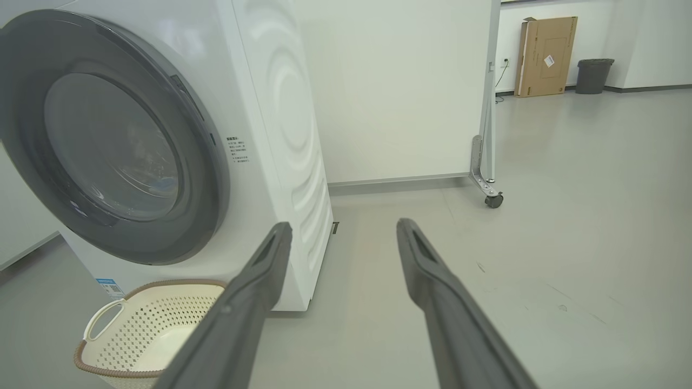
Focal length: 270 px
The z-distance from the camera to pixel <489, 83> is 0.96 m.
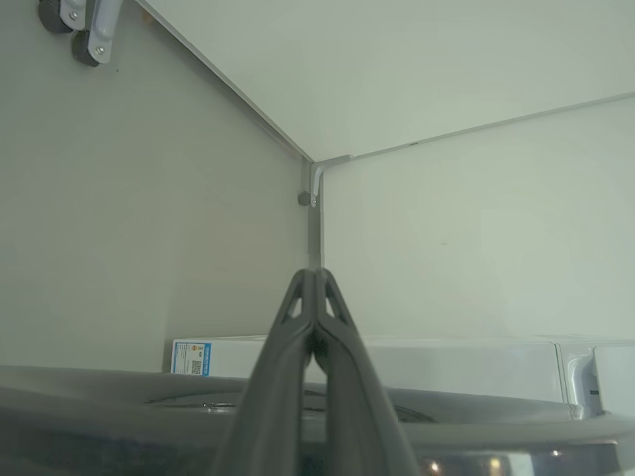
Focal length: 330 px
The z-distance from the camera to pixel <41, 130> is 0.51 m.
